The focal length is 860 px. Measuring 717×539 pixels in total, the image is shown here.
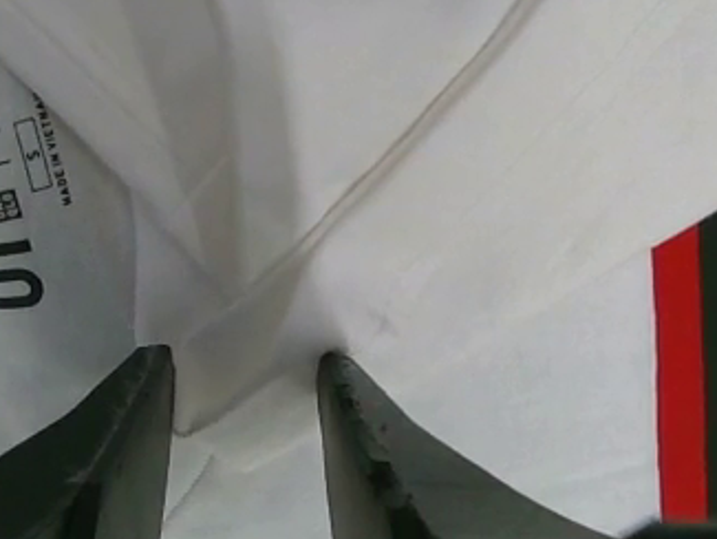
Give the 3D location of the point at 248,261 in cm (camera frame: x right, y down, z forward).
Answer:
(-1.8, -0.1, 14.1)

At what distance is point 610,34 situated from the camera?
0.143m

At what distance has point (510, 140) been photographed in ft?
0.473

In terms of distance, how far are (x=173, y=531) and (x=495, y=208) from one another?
86 millimetres

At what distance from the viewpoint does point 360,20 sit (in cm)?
13.0

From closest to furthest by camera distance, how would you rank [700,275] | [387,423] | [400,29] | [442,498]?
[442,498] < [387,423] < [400,29] < [700,275]

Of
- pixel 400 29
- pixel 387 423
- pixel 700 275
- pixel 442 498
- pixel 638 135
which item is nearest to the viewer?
pixel 442 498

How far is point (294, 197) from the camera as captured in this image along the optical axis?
0.451ft

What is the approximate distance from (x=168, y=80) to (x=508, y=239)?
64mm

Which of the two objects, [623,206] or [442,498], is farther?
[623,206]

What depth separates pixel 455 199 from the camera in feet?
0.477

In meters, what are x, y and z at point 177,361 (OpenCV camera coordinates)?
(-0.032, 0.016, 0.148)

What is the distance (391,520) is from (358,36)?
0.077 meters

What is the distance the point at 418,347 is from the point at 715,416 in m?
0.071

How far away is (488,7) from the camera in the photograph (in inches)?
5.28

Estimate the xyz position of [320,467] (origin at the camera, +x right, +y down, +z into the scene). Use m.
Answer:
(-0.007, 0.038, 0.167)

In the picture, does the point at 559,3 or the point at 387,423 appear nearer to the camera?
the point at 387,423

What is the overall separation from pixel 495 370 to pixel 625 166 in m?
0.044

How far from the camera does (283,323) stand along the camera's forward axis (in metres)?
0.144

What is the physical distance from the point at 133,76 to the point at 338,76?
1.26 inches

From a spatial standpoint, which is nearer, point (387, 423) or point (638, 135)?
point (387, 423)

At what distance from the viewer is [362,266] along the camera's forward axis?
0.144m

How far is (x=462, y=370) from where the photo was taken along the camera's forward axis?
166 mm
